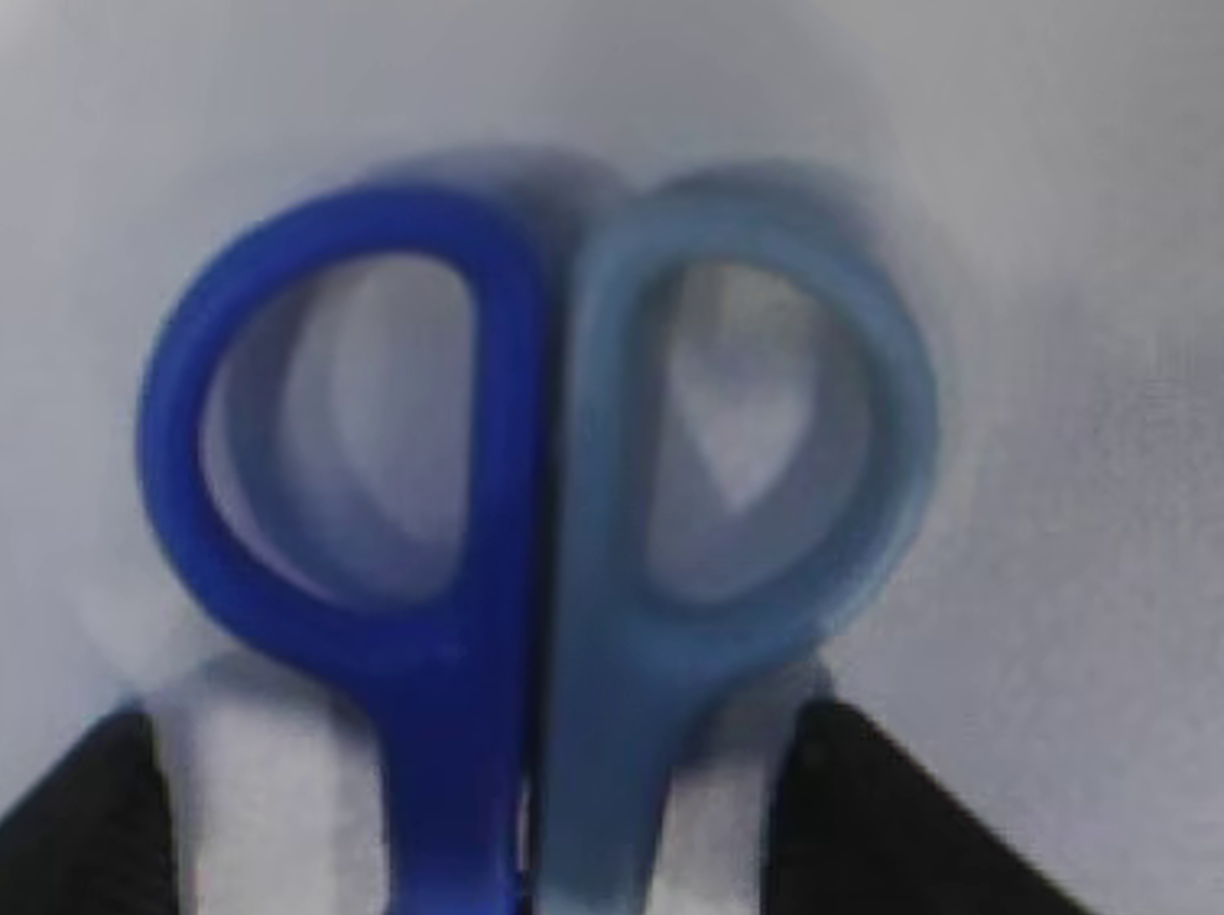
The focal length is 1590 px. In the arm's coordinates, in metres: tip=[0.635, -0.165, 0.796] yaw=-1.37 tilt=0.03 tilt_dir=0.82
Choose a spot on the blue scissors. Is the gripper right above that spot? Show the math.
Blue scissors: at (540, 692)
Where the gripper would land: (462, 752)
Gap right in the image ≈ 0.005 m
Gap up in the image ≈ 0.009 m
Image right, in the arm's axes = (cos(yaw), sin(yaw)) = (cos(-1.37), sin(-1.37)) = (0.199, -0.980)
Image up, in the arm's axes = (-sin(yaw), cos(yaw)) = (0.980, 0.199)
Move = gap right × image right + gap up × image up = 0.005 × (0.199, -0.980) + 0.009 × (0.980, 0.199) = (0.010, -0.003) m
Goal = tip + move = (0.635, -0.165) + (0.010, -0.003) = (0.645, -0.168) m
Distance to move = √(0.010² + (-0.003)²) = 0.010 m
Lined up (within 0.02 m)? 0.010 < 0.02, so yes
